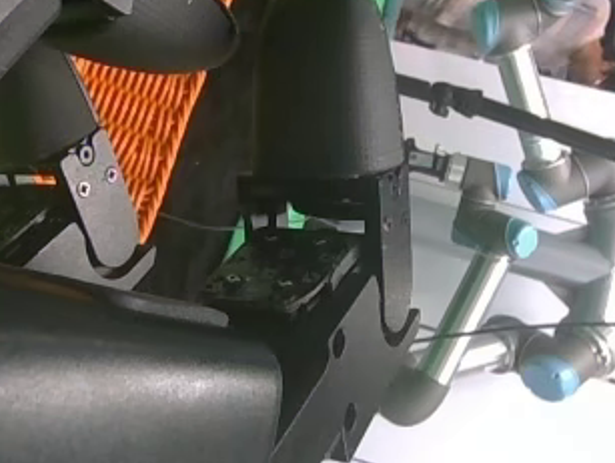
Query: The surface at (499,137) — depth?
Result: 201.1 centimeters
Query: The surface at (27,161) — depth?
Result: 17.0 centimeters
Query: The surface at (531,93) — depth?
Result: 165.4 centimeters
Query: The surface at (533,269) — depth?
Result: 173.1 centimeters
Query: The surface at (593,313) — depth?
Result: 170.4 centimeters
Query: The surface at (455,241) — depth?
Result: 155.4 centimeters
